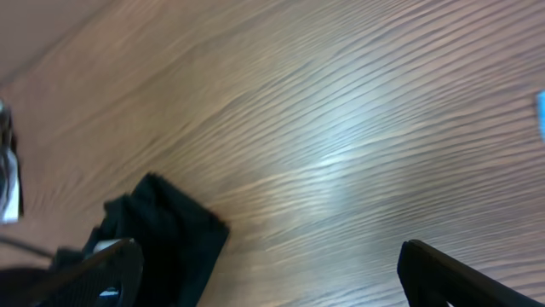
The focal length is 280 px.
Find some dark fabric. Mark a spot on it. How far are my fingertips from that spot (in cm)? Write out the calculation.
Where the fingertips would meet: at (269, 254), depth ≈ 9.5 cm
Dark fabric: at (179, 233), depth ≈ 39.9 cm
Forward = object depth - fingertip depth = 39.9 - 9.5 = 30.4 cm
Right of the fingertips ≈ -13.1 cm
Down from the fingertips ≈ 8.2 cm
Straight-line distance = √(forward² + right² + down²) = √(30.4² + (-13.1)² + 8.2²) = 34.1 cm
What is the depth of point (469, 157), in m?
0.29
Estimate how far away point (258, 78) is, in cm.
37.4
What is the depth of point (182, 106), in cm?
42.0
